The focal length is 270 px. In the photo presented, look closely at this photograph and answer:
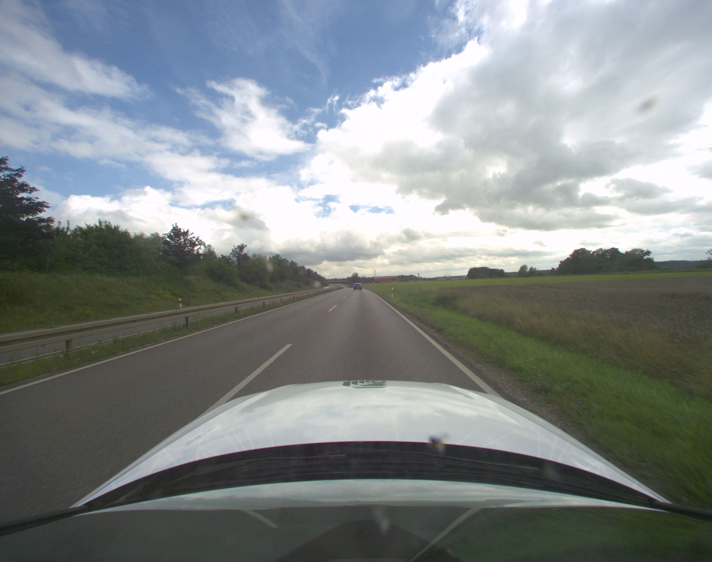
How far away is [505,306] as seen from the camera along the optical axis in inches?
418

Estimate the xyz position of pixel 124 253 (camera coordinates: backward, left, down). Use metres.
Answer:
(-32.69, 29.08, -3.18)

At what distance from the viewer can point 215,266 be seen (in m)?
44.8

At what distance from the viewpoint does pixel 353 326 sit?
30.2 ft

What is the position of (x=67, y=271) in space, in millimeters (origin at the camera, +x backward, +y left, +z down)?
(-26068, 28736, -794)

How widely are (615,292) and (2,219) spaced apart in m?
34.7

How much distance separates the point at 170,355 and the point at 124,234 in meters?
38.1

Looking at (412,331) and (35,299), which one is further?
(35,299)

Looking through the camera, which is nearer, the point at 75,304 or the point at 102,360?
the point at 102,360

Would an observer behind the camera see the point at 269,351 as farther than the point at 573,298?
No

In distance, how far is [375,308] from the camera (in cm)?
1579

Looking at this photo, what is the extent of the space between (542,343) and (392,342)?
391 cm

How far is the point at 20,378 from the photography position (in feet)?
15.2

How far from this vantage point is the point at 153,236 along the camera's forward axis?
43259 millimetres

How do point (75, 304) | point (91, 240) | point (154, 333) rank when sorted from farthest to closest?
1. point (91, 240)
2. point (75, 304)
3. point (154, 333)

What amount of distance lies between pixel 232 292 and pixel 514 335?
4270cm

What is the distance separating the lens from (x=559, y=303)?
35.6 ft

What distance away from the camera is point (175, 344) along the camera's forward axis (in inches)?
296

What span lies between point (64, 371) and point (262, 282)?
56400 millimetres

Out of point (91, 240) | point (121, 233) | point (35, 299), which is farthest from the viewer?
point (121, 233)

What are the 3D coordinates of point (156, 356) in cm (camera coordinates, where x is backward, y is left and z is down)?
(-595, 456, 169)

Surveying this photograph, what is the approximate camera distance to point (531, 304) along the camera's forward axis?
11.1m

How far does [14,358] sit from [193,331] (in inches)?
156
